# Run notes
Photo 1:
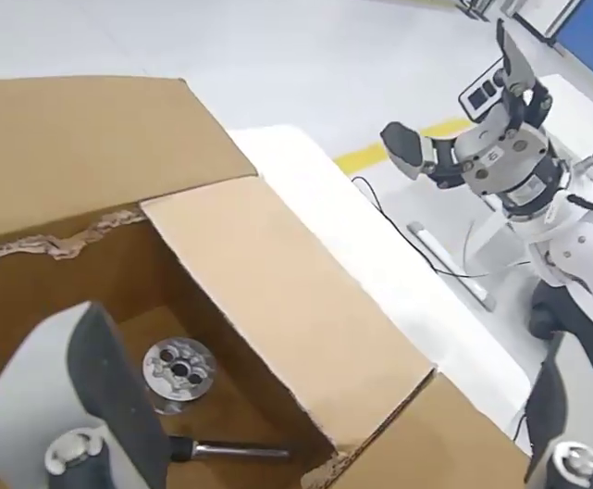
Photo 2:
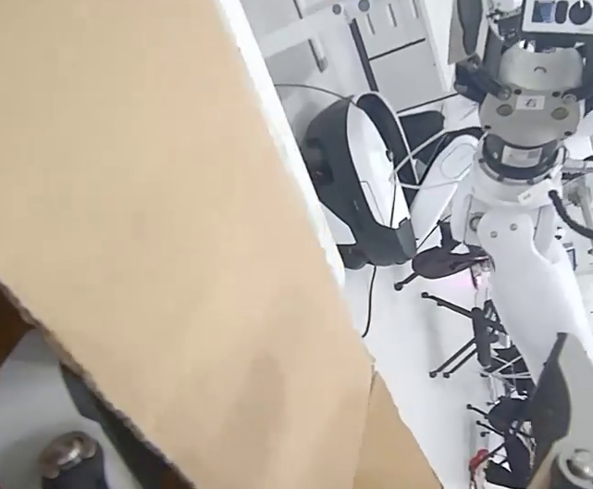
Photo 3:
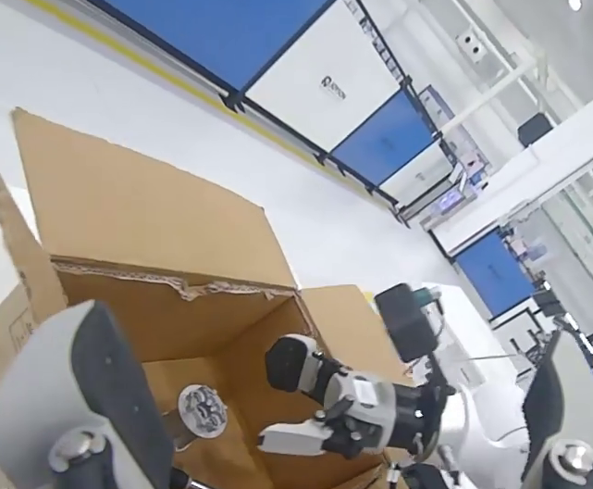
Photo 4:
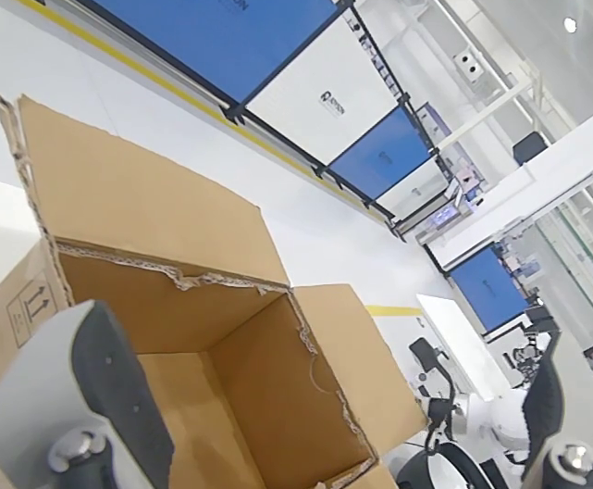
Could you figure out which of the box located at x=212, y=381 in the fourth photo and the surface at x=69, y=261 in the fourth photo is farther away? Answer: the box located at x=212, y=381 in the fourth photo
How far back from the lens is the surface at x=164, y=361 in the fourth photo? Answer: 524 millimeters
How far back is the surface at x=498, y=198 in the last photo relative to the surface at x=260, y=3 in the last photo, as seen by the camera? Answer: 3558 millimeters
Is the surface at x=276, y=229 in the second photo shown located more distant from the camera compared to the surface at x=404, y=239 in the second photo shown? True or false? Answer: false
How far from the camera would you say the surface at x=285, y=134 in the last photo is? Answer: 3867 millimeters
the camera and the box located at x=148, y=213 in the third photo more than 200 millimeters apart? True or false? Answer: true
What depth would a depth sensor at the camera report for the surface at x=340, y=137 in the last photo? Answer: 4199 millimeters
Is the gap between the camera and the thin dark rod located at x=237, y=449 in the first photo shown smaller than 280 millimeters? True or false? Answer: false
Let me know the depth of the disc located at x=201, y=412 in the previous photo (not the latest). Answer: 425 millimeters
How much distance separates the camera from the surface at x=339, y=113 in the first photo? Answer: 2345 millimeters
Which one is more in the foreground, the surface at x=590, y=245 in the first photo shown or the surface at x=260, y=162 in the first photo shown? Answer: the surface at x=590, y=245 in the first photo shown
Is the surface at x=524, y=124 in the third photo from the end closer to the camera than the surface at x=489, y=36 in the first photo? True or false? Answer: true
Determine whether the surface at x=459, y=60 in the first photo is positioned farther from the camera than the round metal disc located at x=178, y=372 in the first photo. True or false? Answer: true
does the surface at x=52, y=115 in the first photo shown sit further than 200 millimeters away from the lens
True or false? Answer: true
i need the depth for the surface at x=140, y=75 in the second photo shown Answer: 123 millimeters
